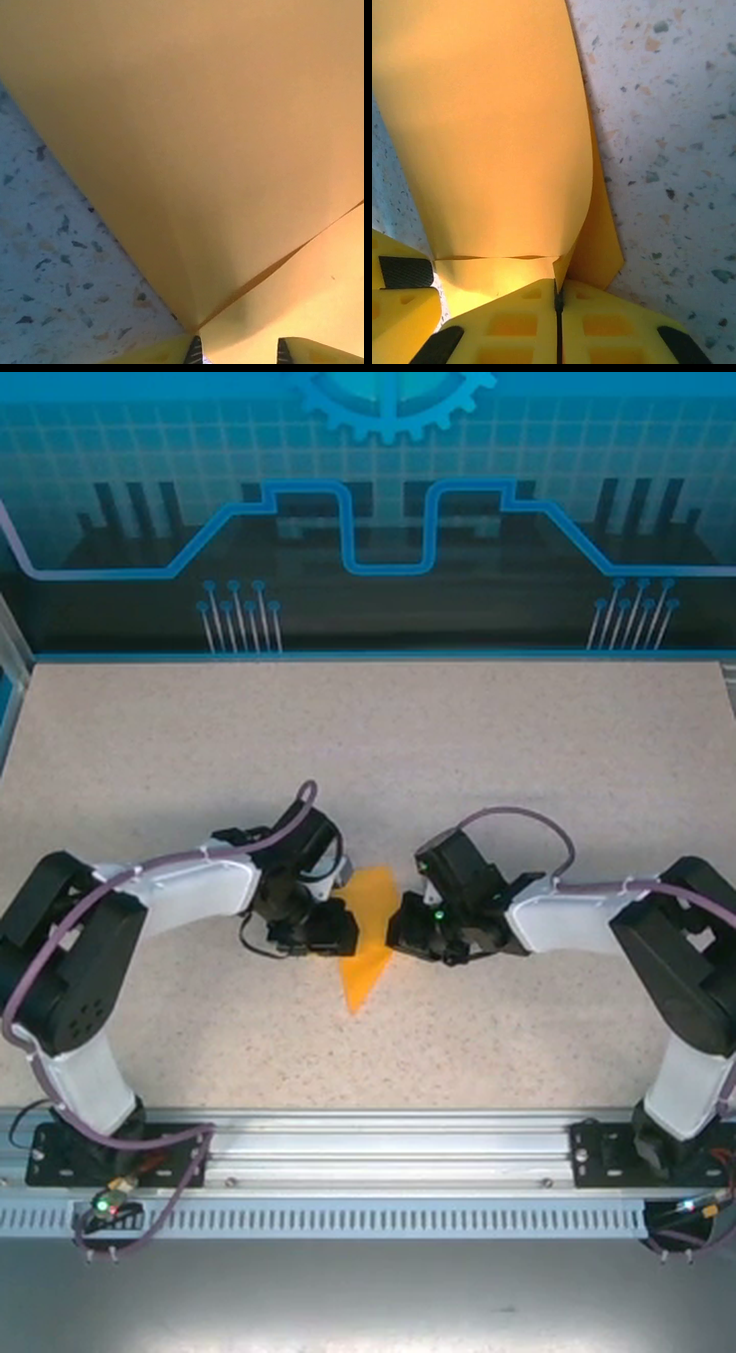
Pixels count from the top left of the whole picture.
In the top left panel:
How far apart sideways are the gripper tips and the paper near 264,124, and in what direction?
5 millimetres right to line up with the paper near 264,124.

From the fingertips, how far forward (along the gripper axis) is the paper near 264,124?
Estimated 15 millimetres.

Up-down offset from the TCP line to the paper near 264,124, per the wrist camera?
Go 52 millimetres up.

